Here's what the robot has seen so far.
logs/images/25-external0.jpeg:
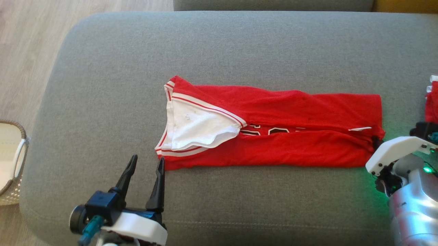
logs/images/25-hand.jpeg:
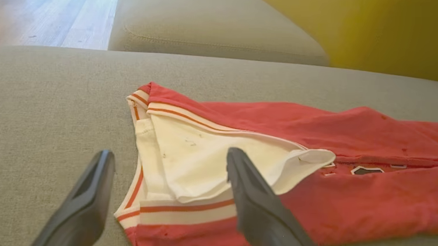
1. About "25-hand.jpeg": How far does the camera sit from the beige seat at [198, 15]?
74.5 cm
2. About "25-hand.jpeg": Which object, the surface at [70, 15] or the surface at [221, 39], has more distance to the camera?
the surface at [70, 15]
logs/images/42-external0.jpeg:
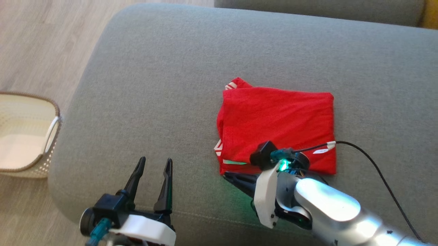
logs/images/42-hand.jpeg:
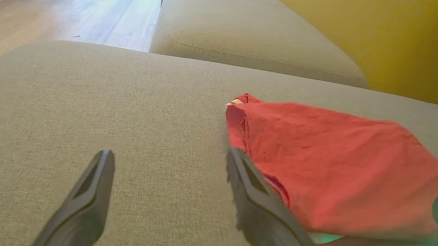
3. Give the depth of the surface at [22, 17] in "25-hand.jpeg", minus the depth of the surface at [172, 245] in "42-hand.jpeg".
125.0 cm
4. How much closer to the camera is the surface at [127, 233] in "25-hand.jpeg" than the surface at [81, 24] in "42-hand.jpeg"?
136.9 cm
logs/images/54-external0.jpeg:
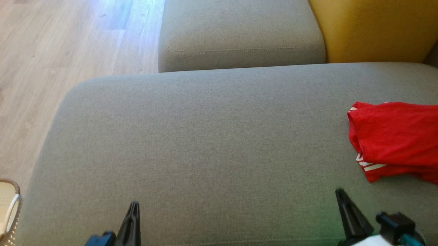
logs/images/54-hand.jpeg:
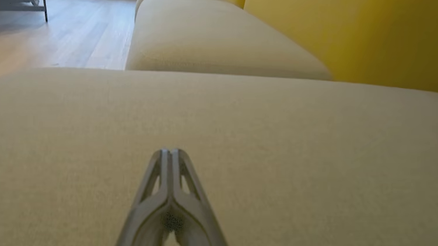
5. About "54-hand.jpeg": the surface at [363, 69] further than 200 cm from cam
no
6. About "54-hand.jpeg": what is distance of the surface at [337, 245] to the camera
25.5 cm
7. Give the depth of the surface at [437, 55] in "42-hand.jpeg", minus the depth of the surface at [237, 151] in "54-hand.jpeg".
40.4 cm
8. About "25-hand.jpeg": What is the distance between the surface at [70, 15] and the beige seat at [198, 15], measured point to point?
125.2 cm
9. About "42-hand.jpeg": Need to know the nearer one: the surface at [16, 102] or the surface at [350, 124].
the surface at [16, 102]
